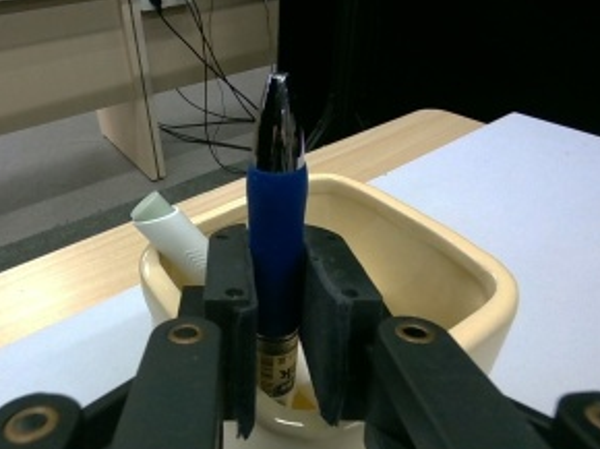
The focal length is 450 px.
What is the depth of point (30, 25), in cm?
127.2
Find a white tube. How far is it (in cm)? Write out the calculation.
Pixel: (164, 226)
Endpoints: (160, 254), (194, 223)
Size in the image = sqrt((194 - 160)^2 + (254 - 223)^2) = 46 px
Actual size: about 1.3 cm
Depth = focal length * actual size / size in the image = 450 * 1.3 / 46 = 12.7 cm
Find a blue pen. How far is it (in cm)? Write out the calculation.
Pixel: (276, 172)
Endpoints: (249, 236), (303, 236)
Size in the image = 303 - 249 = 54 px
Actual size: about 1.1 cm
Depth = focal length * actual size / size in the image = 450 * 1.1 / 54 = 9.2 cm
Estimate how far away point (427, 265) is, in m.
0.138
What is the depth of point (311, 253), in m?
0.094
